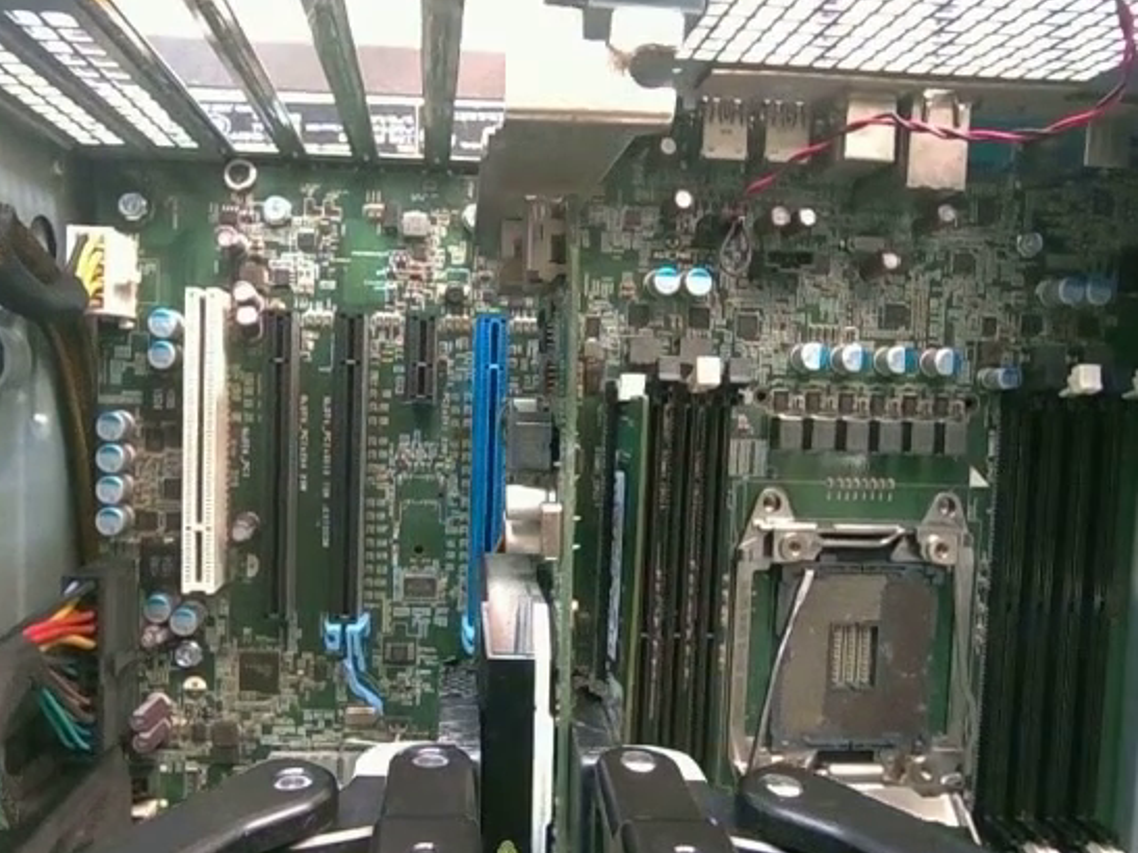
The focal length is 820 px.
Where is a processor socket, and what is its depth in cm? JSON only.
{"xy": [845, 645], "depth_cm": 25.2}
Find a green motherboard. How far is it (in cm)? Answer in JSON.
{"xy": [400, 529], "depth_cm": 24.6}
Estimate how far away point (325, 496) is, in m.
0.24
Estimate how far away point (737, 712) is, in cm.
25.2
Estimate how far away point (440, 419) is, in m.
0.24
